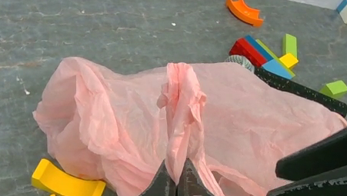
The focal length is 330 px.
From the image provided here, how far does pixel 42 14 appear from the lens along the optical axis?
0.530 metres

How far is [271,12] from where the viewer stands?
745 millimetres

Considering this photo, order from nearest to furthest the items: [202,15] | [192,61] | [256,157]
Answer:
1. [256,157]
2. [192,61]
3. [202,15]

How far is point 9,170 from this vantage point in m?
0.369

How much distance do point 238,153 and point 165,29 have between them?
0.325m

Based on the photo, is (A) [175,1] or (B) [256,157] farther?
(A) [175,1]

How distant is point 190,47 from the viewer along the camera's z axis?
0.590 metres

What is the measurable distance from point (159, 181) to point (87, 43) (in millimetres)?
442

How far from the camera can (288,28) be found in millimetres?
728

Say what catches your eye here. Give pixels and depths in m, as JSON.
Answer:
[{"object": "bag", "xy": [105, 117], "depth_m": 0.242}]

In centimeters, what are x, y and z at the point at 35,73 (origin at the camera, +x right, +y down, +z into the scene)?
(-18.7, -3.2, 45.8)

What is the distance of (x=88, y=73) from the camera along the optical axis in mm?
270

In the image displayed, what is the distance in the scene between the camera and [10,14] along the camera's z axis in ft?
1.668

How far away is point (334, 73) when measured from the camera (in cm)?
68.2

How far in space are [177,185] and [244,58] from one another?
0.444 meters

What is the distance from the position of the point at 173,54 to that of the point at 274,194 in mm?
391

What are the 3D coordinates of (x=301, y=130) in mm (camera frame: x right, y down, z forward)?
(141, 36, 359)

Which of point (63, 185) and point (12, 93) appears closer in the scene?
point (63, 185)
